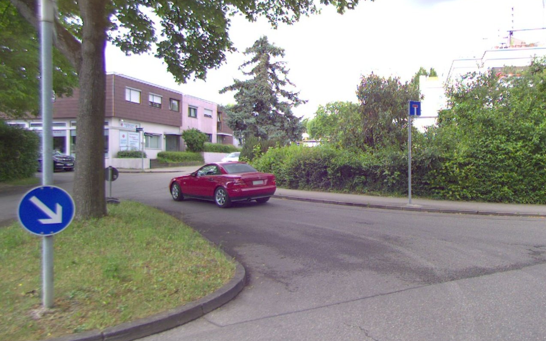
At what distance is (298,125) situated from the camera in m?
25.7

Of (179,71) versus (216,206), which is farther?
(179,71)

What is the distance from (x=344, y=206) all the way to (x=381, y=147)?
375 centimetres

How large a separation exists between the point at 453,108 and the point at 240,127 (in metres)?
12.1

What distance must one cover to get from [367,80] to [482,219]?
7.86m

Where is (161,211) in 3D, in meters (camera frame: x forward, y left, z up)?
(10.38, 2.58, -0.92)

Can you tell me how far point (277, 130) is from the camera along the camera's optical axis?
2302 cm

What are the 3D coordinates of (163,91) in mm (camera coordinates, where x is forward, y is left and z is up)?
(40447, 10000, 7081)

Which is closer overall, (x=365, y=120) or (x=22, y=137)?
(x=365, y=120)

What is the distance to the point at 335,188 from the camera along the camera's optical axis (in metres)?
15.2

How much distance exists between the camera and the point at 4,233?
6860 millimetres

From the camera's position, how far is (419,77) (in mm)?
39746

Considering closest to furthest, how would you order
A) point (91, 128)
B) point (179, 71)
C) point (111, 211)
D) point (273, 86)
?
point (91, 128) → point (111, 211) → point (179, 71) → point (273, 86)

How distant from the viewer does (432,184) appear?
13.5 metres

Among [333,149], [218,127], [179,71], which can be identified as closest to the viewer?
[179,71]

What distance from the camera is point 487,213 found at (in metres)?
10.5

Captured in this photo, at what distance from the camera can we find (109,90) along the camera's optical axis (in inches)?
1337

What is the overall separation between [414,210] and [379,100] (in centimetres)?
591

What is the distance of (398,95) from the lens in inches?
615

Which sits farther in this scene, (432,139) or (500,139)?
(432,139)

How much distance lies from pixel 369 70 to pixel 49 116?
29.3 meters

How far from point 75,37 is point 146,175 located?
56.3 ft

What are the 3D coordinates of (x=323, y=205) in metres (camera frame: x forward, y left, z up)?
(11.82, -1.43, -0.95)
